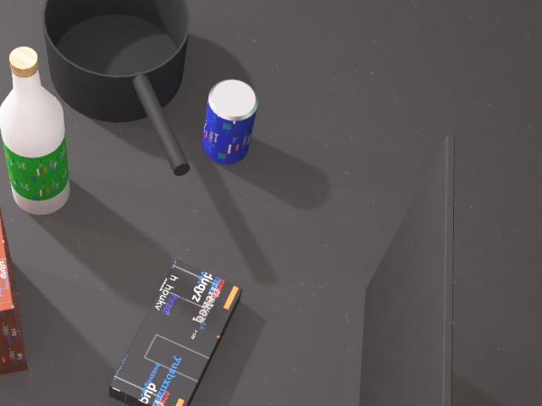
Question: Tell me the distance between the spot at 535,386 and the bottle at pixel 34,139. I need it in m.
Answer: around 0.71 meters

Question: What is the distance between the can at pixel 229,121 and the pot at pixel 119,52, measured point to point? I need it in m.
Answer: around 0.26 meters

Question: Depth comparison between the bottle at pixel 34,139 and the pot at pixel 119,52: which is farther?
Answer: the pot

